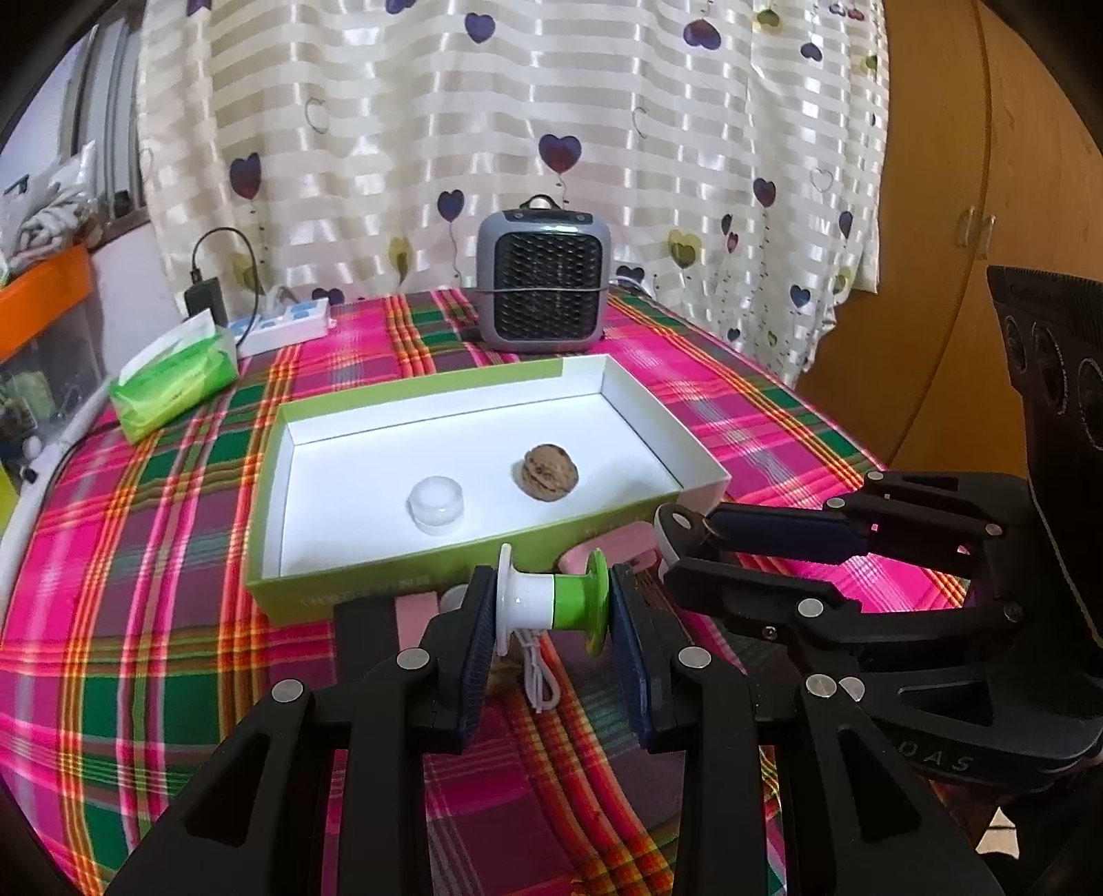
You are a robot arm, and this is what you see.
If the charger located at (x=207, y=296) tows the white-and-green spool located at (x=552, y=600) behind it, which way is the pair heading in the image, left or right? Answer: left
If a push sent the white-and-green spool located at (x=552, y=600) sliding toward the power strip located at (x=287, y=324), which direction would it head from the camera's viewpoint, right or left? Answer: left
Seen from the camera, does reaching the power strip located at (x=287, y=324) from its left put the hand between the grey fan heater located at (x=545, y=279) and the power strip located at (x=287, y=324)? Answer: no
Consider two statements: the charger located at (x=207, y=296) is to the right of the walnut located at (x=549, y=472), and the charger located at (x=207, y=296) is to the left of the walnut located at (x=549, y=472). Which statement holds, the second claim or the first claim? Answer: the second claim
